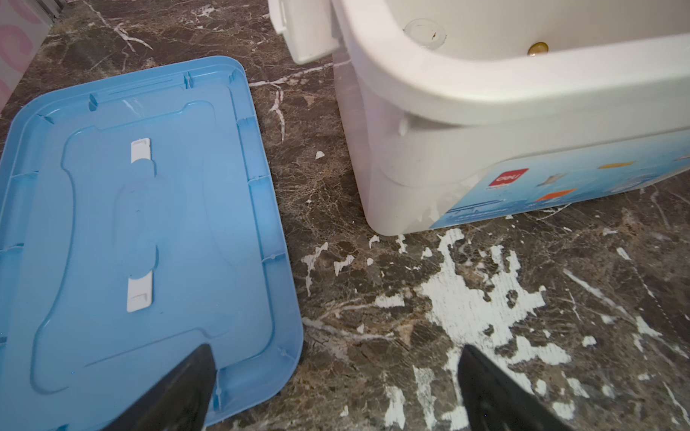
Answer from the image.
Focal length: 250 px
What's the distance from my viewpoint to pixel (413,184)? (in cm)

Approximately 13.1 cm

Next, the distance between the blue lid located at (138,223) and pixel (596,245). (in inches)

Approximately 16.2 in

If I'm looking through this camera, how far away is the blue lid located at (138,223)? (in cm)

Approximately 22.3 cm

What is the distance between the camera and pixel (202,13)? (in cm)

Approximately 35.3 cm

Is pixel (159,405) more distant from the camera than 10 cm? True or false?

False

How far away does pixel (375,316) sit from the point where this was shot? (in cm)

Approximately 20.6 cm

